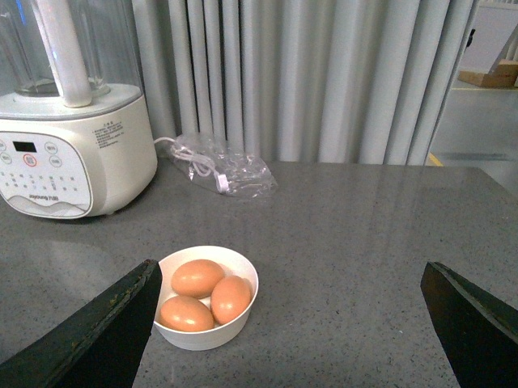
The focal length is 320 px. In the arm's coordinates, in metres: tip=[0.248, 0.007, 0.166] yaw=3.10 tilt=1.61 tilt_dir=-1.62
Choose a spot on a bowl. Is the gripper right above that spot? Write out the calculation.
Bowl: at (208, 297)
Where the gripper would land: below the image
Error right in the image ≈ -0.070 m
Error up in the image ≈ 0.185 m
Image right, in the arm's axes = (cos(yaw), sin(yaw)) = (cos(3.10), sin(3.10)) = (-0.999, 0.042)
Image up, in the arm's axes = (-sin(yaw), cos(yaw)) = (-0.042, -0.999)
Move = error right * image right + error up * image up = -0.070 * (-0.999, 0.042) + 0.185 * (-0.042, -0.999) = (0.062, -0.188) m
Target = tip + move = (0.248, 0.007) + (0.062, -0.188) = (0.310, -0.181) m
Length of the move = sqrt(0.062^2 + (-0.188)^2) = 0.198 m
Lined up (within 0.02 m)? 0.198 >= 0.02, so no
